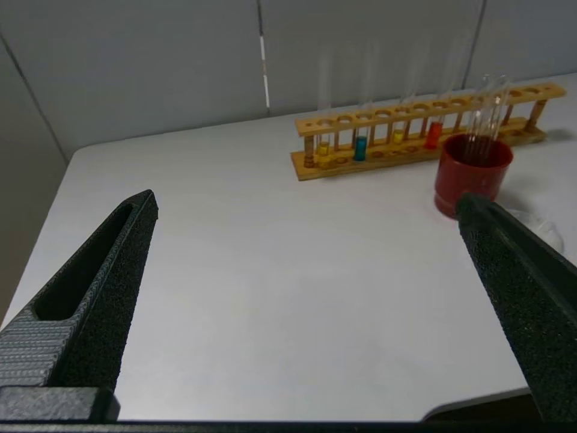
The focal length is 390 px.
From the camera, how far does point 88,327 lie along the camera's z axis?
0.254ft

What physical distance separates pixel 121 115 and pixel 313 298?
52.0 centimetres

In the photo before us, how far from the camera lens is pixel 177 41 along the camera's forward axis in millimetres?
648

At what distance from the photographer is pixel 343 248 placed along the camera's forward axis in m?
0.49

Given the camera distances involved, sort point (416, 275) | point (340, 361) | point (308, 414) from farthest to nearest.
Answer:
point (416, 275)
point (340, 361)
point (308, 414)

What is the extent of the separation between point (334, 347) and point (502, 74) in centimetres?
69.7

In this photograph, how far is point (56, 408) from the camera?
0.06 meters

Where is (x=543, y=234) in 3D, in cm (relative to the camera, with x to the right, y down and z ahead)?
(31.4, 2.2, 48.6)

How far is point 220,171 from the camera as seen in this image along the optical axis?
2.060 ft

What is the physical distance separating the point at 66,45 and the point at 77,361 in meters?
0.70

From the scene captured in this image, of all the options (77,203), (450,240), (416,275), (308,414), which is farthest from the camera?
(77,203)

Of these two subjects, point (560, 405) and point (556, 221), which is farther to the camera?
point (556, 221)

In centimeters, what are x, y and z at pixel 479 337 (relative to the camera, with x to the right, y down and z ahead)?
(19.2, 12.2, 39.7)

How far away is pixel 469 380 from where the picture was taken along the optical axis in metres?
0.37

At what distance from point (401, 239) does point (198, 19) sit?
18.86 inches

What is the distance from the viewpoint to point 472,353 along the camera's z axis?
1.261 ft

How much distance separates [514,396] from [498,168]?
0.802ft

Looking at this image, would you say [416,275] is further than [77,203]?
No

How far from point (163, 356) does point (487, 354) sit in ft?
1.06

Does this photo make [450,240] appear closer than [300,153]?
Yes

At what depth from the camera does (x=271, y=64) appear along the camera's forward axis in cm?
70.7

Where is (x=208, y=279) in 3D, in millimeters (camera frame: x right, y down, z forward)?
(-98, 76, 470)

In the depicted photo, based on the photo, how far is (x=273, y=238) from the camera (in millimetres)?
513
